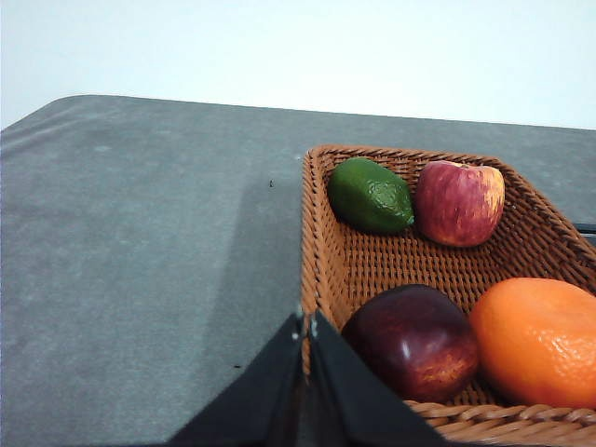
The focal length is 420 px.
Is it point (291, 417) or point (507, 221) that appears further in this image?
point (507, 221)

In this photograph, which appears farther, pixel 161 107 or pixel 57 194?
pixel 161 107

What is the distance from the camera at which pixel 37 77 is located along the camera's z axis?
2.229ft

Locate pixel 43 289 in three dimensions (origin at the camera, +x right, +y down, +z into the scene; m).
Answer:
(-0.189, 0.047, 0.302)

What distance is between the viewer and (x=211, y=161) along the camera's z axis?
0.51m

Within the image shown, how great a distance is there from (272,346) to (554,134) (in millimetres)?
750

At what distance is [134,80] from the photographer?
26.89 inches

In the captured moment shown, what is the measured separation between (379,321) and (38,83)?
0.72 metres

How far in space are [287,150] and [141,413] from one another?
0.39 metres

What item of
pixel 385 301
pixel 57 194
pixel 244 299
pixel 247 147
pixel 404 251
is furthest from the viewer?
pixel 247 147

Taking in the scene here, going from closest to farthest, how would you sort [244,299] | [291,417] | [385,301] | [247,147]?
[291,417] → [385,301] → [244,299] → [247,147]

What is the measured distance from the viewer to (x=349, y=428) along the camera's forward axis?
7.1 cm

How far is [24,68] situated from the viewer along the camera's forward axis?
0.67 m

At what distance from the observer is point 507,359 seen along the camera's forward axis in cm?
21.3

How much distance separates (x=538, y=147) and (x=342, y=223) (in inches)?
16.61

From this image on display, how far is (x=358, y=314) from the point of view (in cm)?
22.4

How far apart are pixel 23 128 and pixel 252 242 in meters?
0.39

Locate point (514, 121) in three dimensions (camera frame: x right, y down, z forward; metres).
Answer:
(0.348, -0.173, 0.725)

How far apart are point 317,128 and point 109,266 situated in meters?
0.40

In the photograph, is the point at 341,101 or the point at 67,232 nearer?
the point at 67,232

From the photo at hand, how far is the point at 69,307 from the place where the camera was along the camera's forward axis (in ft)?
0.94

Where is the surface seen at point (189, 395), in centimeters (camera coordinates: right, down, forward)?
(-6.8, 9.7, 23.9)

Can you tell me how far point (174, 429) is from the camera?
0.22 meters
